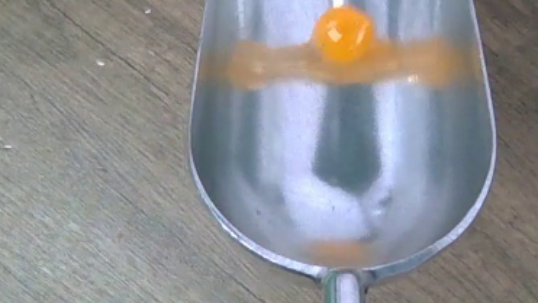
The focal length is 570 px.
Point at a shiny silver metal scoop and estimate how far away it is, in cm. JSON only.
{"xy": [351, 177], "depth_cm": 10.8}
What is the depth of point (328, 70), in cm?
11.7
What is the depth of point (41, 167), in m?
0.221
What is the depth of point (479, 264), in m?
0.220
